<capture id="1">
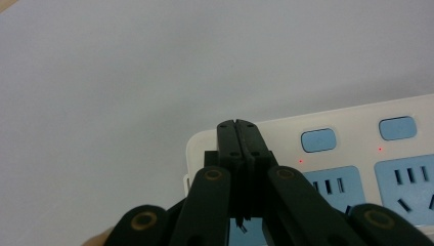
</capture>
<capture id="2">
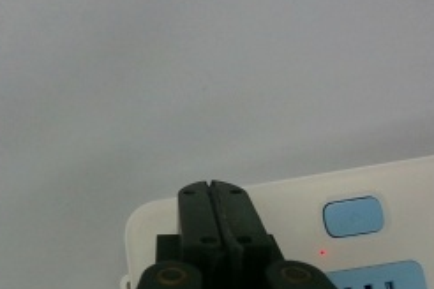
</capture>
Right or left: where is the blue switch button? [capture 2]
right

